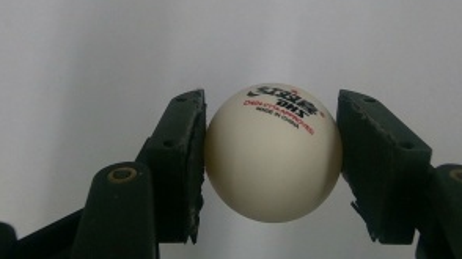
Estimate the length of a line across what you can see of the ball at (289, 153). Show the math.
Physical size ≈ 3.2 cm
Endpoints: (205, 153), (340, 153)
Size in pixels = 340 − 205 = 135 px
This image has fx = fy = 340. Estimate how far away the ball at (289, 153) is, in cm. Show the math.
Depth = focal length × physical size / size in pixels = 340 × 3.2 / 135 = 8.1 cm
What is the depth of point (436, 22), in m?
0.188
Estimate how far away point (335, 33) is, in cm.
19.1
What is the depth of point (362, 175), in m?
0.073
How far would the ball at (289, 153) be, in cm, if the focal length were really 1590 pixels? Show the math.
Depth = focal length × physical size / size in pixels = 1590 × 3.2 / 135 = 37.7 cm
